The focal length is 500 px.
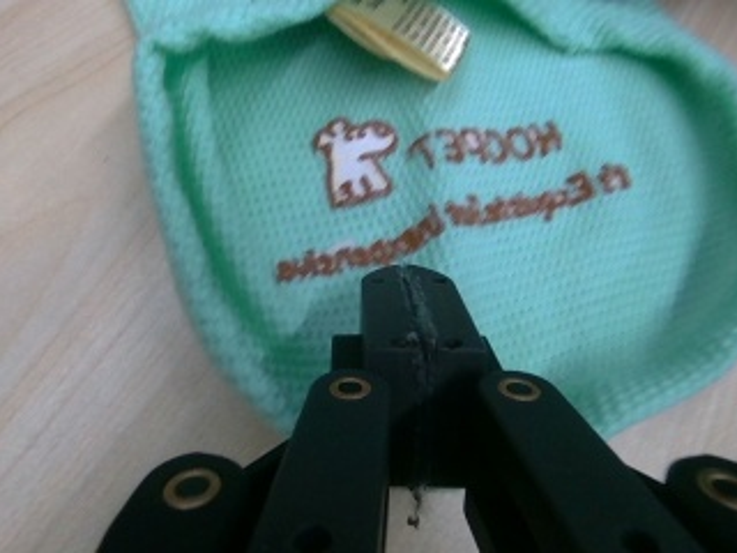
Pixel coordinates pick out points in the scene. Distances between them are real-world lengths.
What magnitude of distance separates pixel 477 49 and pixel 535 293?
0.072 meters

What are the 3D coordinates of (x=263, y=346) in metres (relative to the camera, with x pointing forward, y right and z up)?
(0.110, -0.023, -0.015)

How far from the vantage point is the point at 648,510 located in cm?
4.9

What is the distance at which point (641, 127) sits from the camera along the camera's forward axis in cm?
14.1

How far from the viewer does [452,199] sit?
0.416 ft

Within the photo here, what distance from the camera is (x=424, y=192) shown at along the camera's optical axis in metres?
0.127

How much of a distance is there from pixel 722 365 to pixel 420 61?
10.2 centimetres

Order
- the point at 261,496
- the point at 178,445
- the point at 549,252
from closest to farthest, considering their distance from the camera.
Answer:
1. the point at 261,496
2. the point at 178,445
3. the point at 549,252

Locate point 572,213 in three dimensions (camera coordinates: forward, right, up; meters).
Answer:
(0.130, 0.053, 0.016)

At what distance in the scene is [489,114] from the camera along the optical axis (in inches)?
5.35

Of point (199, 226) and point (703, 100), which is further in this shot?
point (703, 100)

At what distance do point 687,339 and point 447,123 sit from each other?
0.080 metres

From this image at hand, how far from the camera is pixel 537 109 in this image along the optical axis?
0.453 ft

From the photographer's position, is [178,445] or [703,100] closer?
[178,445]

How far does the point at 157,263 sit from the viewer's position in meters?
0.113

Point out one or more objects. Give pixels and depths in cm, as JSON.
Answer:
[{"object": "little white animal logo", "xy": [355, 160], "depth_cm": 12.7}]

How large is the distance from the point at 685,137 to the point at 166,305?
14.5 centimetres

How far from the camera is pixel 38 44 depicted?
0.126m
